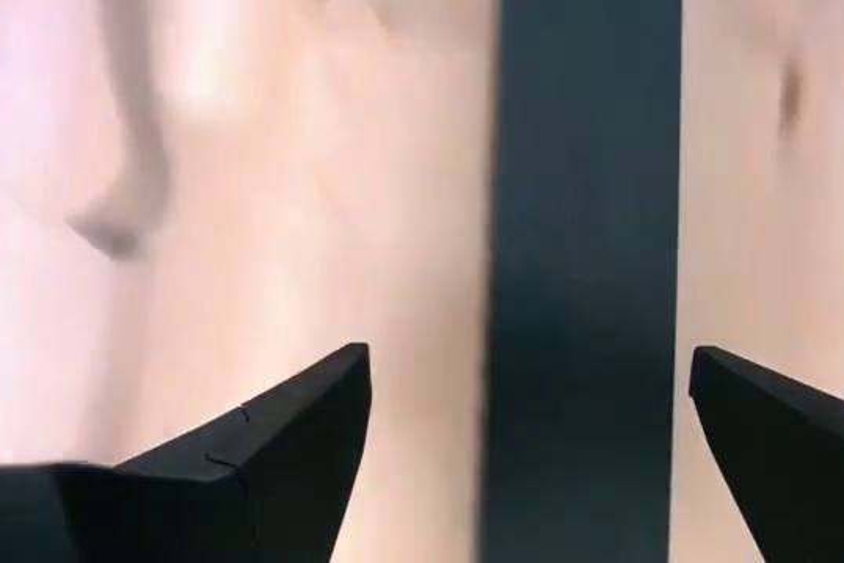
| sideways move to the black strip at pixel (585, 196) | Right: 0.022m |
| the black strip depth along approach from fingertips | 0.080m |
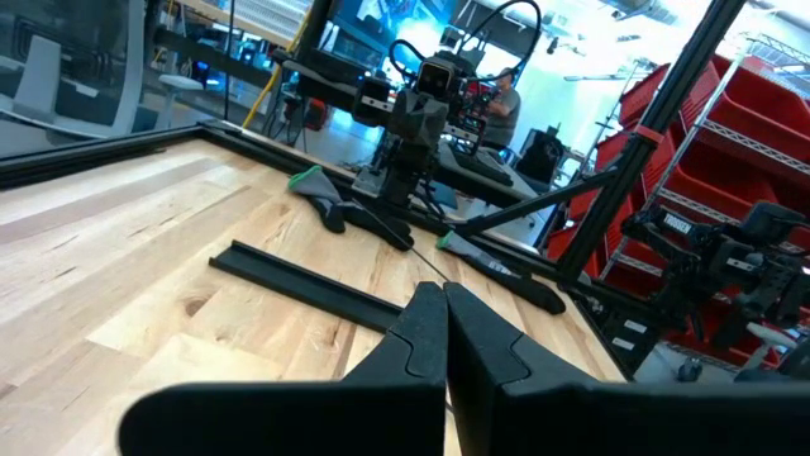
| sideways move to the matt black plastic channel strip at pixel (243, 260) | Left: 0.180m |
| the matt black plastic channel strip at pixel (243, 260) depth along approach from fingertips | 0.288m |
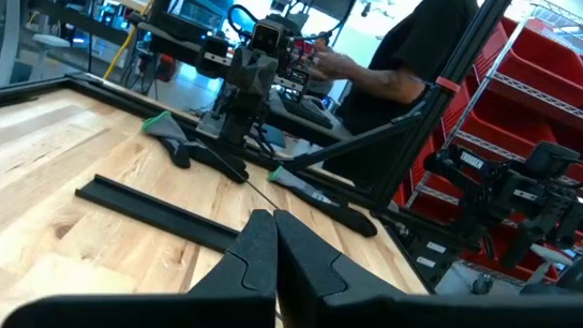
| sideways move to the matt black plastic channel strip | Left: 0.181m |
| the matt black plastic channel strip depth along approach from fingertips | 0.288m |
